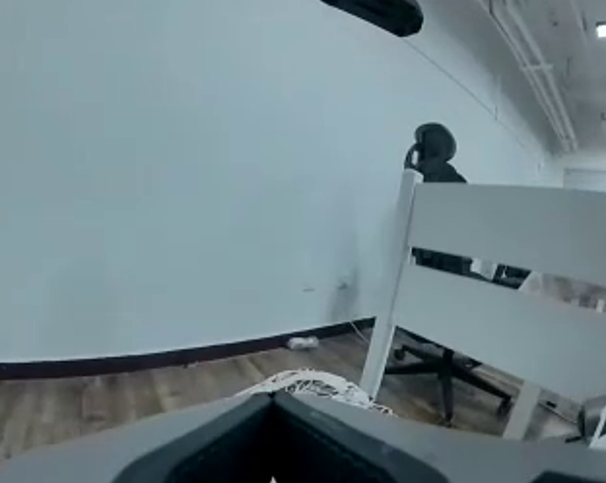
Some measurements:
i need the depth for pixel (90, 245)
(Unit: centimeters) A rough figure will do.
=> Depth: 95 cm.
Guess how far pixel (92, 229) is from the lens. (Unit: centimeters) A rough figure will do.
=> 95 cm from the camera.
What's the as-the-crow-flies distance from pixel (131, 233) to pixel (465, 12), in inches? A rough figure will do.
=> Approximately 140 in.
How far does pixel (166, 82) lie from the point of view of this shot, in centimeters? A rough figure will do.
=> Pixel (166, 82) sits about 104 cm away.
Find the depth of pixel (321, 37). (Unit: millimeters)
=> 1477 mm or so.
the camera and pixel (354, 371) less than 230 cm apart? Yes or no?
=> yes
